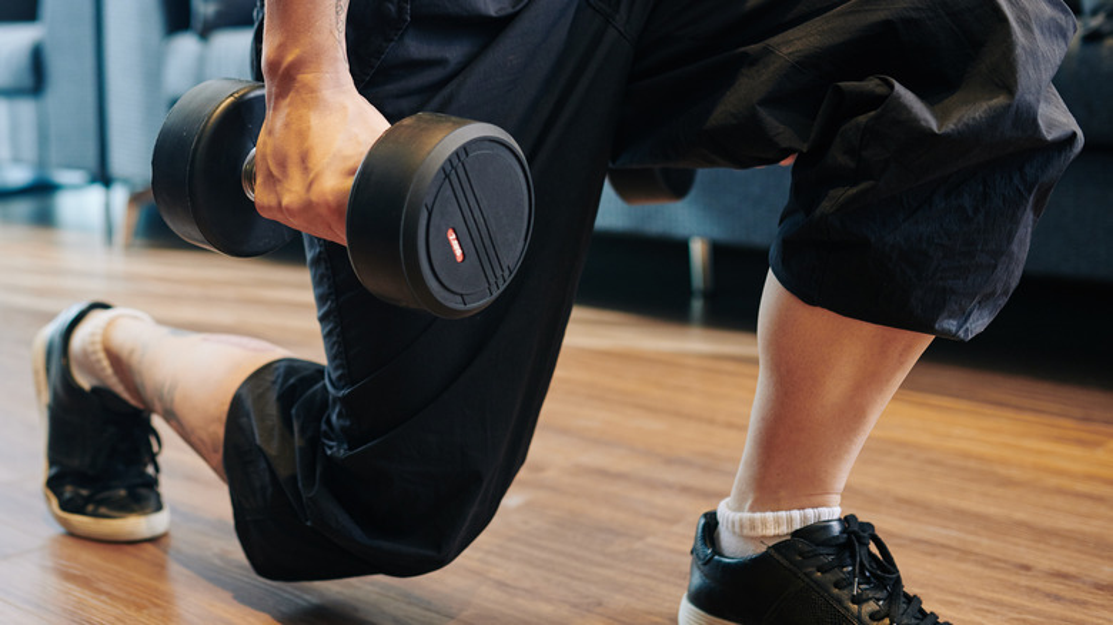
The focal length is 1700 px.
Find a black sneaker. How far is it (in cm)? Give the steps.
Pixel: (94, 448)
Endpoints: (49, 326), (129, 540)
Apparent size = sqrt((129 - 49)^2 + (540 - 326)^2) = 228 px
True size: about 20.4 cm
Distance from the camera = focal length * true size / apparent size = 1700 * 20.4 / 228 = 152.1 cm
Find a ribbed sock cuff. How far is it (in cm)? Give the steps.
Pixel: (771, 520)
Endpoints: (719, 522), (841, 514)
Apparent size = sqrt((841 - 719)^2 + (522 - 514)^2) = 122 px
True size: about 9.3 cm
Distance from the camera = focal length * true size / apparent size = 1700 * 9.3 / 122 = 129.6 cm
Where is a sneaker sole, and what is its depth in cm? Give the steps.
Pixel: (77, 520)
Endpoints: (32, 343), (120, 540)
Apparent size = sqrt((120 - 32)^2 + (540 - 343)^2) = 216 px
True size: about 19.0 cm
Distance from the camera = focal length * true size / apparent size = 1700 * 19.0 / 216 = 149.5 cm
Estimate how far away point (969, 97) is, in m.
1.167
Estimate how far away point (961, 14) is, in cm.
118.3
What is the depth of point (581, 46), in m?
1.296
